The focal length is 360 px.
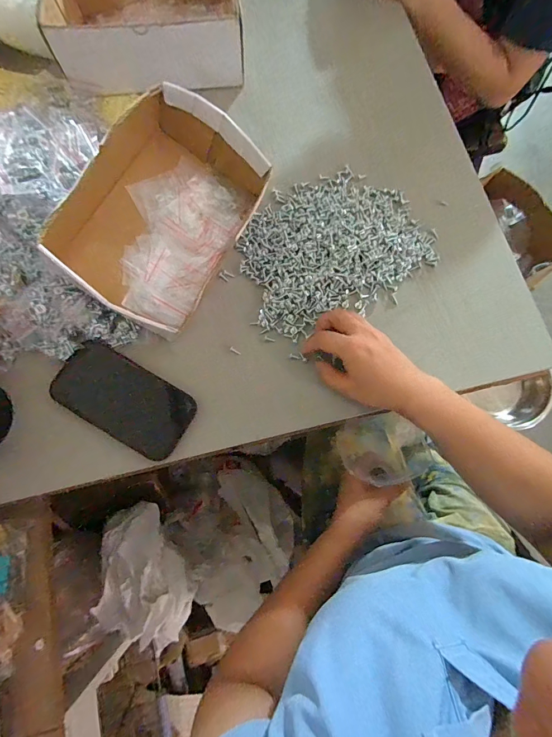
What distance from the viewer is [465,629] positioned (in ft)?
0.860

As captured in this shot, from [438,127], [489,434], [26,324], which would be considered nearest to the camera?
[489,434]

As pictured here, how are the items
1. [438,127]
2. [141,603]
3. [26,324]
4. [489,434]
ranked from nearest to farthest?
[489,434], [26,324], [438,127], [141,603]

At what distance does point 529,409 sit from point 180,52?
108.2 centimetres

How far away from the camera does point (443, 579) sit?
31.2 centimetres

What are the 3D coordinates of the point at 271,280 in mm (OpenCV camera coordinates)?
(-5, -109, 445)

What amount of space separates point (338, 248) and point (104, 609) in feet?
2.386

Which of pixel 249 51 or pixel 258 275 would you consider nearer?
pixel 258 275

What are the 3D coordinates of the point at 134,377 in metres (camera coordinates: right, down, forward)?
(-0.168, 0.010, 0.426)

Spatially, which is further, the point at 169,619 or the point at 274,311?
the point at 169,619

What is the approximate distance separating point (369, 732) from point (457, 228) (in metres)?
0.512

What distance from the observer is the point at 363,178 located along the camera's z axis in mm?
492

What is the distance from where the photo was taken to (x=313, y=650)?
0.268m

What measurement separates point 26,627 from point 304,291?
53.4 cm

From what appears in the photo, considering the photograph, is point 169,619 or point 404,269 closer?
point 404,269

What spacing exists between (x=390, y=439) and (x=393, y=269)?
0.292 metres

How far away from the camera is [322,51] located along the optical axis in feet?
1.847

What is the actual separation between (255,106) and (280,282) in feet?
0.995

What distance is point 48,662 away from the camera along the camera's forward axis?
0.445 metres

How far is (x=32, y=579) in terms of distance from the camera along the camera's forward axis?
0.455 meters

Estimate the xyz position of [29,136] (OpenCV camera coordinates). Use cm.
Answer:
(-28.9, -27.2, 42.1)

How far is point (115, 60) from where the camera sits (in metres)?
0.485

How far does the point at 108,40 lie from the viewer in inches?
18.34
